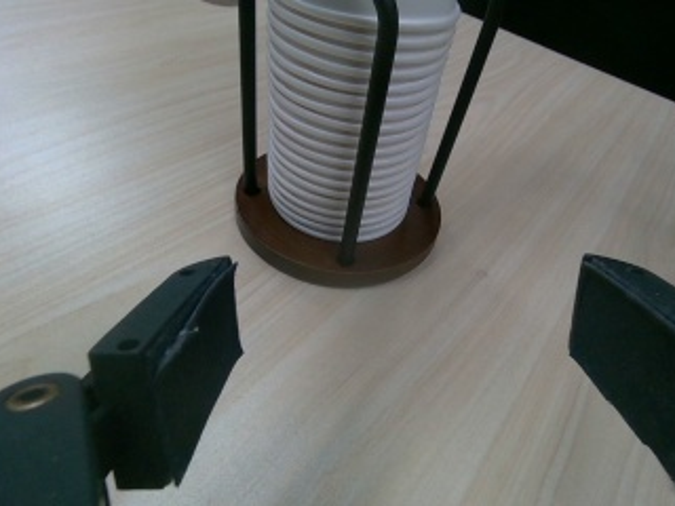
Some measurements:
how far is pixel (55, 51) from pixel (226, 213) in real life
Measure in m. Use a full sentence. Measured in 3D, the distance from pixel (226, 213) to pixel (55, 51) is 0.204 m.
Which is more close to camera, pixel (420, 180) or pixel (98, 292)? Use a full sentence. Checking pixel (420, 180) against pixel (98, 292), the one with less depth is pixel (98, 292).
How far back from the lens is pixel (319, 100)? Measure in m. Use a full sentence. In this image, the depth of pixel (319, 100) is roughly 0.170 m.
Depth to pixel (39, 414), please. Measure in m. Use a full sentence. The z-distance from the camera to pixel (39, 414) is 0.059 m.
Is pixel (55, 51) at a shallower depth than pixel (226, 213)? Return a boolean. false
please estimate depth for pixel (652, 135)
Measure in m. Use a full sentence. From the lens, pixel (652, 135) is about 0.391 m away.
